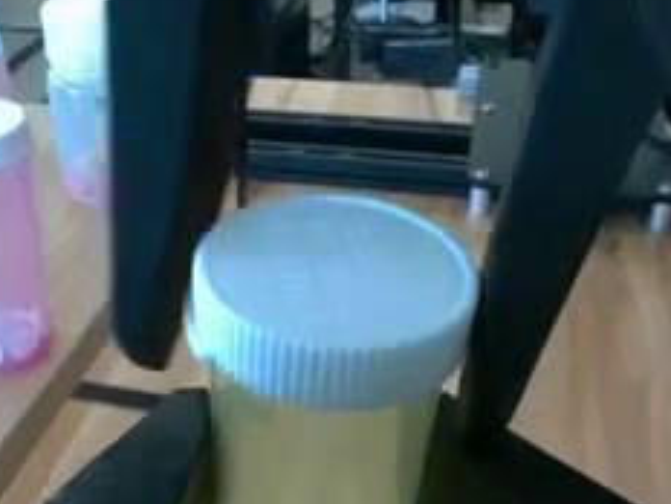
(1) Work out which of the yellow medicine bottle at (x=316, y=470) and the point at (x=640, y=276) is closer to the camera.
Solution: the yellow medicine bottle at (x=316, y=470)
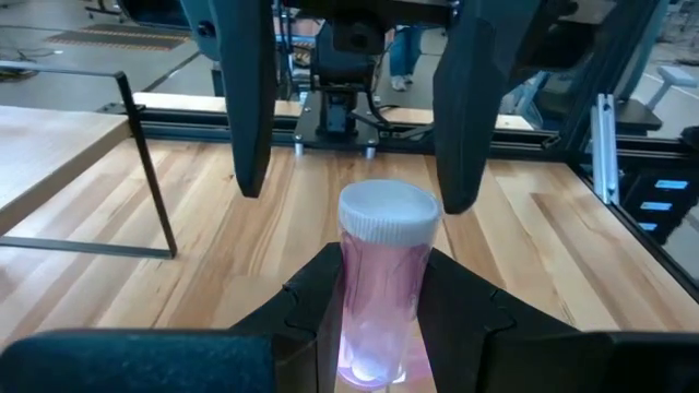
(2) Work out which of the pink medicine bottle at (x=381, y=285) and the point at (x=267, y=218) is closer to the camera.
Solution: the pink medicine bottle at (x=381, y=285)
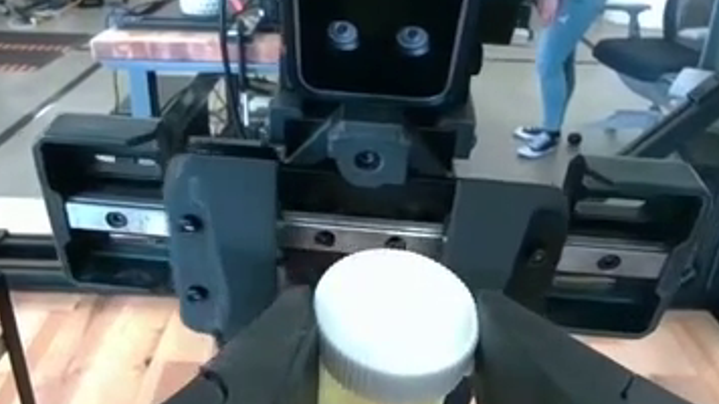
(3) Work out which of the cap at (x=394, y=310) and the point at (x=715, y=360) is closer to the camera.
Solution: the cap at (x=394, y=310)
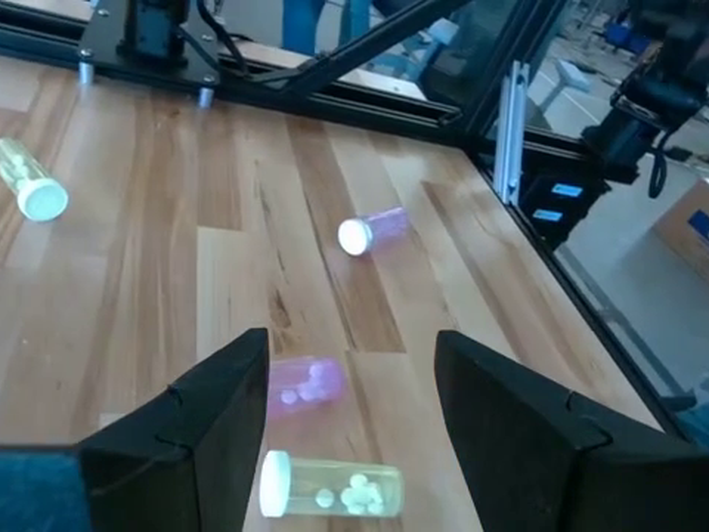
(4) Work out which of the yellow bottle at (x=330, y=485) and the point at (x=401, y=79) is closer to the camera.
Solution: the yellow bottle at (x=330, y=485)
